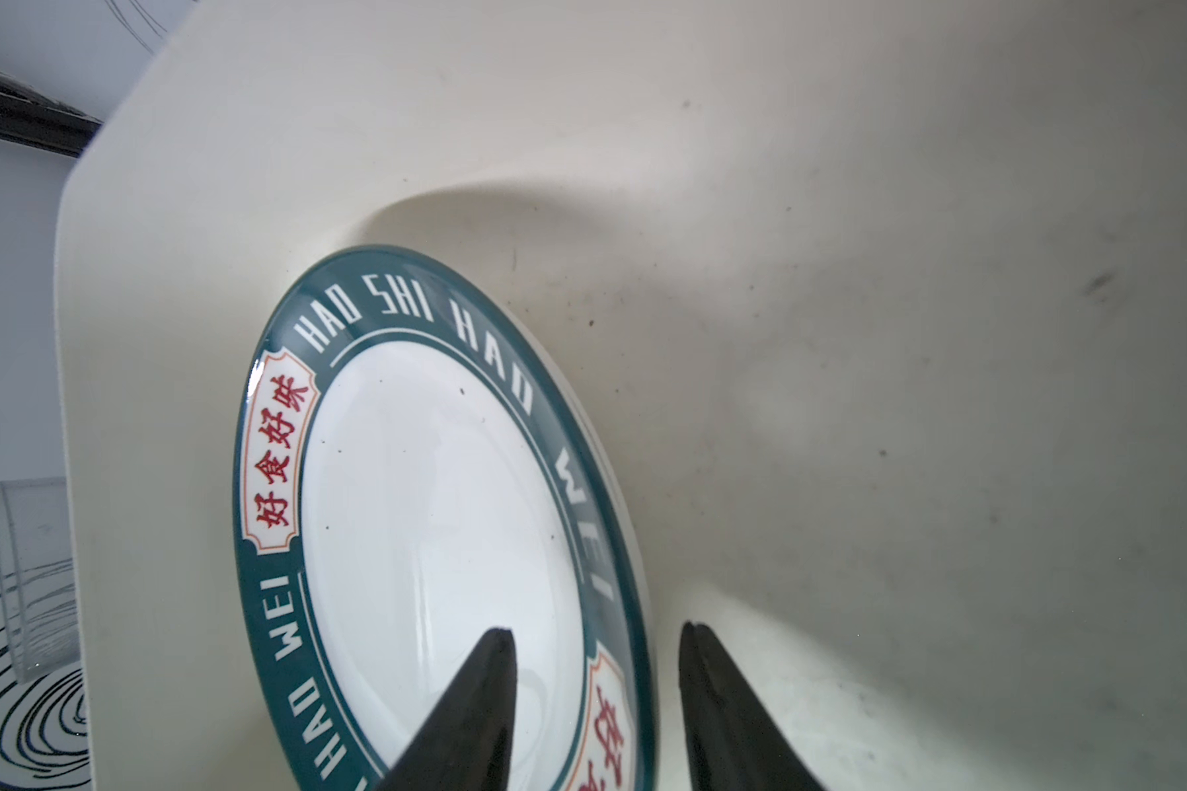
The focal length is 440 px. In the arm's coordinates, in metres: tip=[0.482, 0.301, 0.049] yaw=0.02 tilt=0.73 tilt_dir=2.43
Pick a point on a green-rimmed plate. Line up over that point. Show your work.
Green-rimmed plate: pixel (441, 494)
Where the gripper would land: (603, 633)
Gap right in the picture ≈ -0.068 m
Gap up in the picture ≈ 0.020 m
Picture right, in the arm's axes = (cos(yaw), sin(yaw)) = (cos(0.02), sin(0.02)) = (1.000, 0.020)
Picture up, in the arm's axes = (-sin(yaw), cos(yaw)) = (-0.020, 1.000)
Move = gap right * picture right + gap up * picture up = -0.068 * (1.000, 0.020) + 0.020 * (-0.020, 1.000) = (-0.068, 0.019) m
New position = tip + move = (0.482, 0.301) + (-0.068, 0.019) = (0.414, 0.320) m
Distance to move = sqrt((-0.068)^2 + 0.019^2) = 0.071 m
Already lined up (within 0.02 m)? 0.071 >= 0.02, so no
